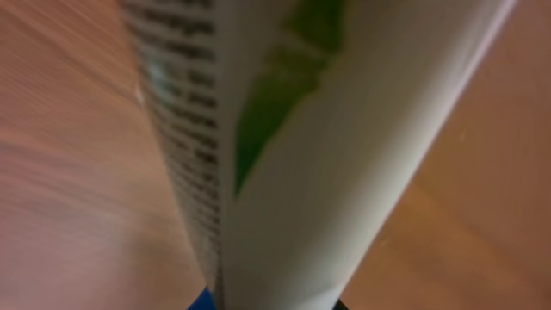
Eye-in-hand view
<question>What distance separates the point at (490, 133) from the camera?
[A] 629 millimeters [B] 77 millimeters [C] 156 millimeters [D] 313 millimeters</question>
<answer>[D]</answer>
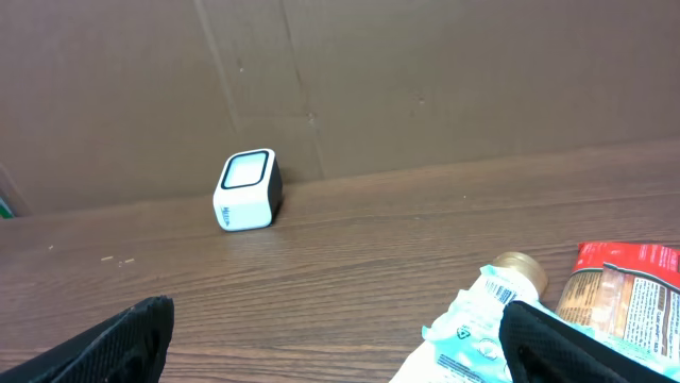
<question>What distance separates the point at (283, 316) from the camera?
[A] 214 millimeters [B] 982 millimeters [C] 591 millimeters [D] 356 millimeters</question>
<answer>[D]</answer>
